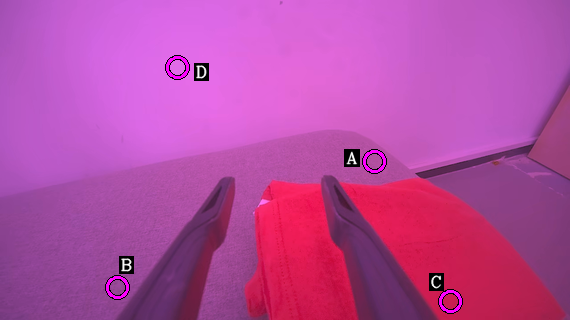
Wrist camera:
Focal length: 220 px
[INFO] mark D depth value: 401 millimeters
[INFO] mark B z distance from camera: 180 millimeters
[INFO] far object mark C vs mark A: mark A
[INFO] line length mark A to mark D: 384 millimeters
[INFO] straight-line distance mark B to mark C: 250 millimeters
